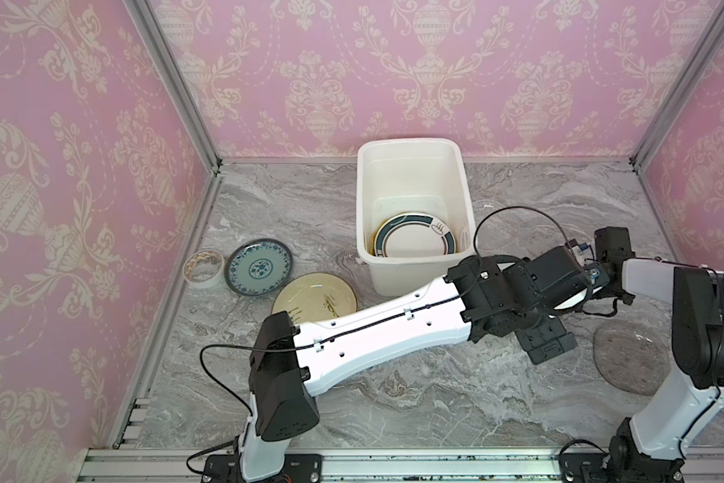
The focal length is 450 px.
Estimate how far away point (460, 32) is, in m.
0.978
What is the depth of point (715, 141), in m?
0.991
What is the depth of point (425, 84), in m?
1.082
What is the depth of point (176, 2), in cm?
92.9
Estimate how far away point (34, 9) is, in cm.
67.4
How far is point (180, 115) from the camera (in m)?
1.107
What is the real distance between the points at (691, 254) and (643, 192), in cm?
21.9
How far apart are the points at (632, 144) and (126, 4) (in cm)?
126.8
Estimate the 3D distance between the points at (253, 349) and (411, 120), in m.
0.793
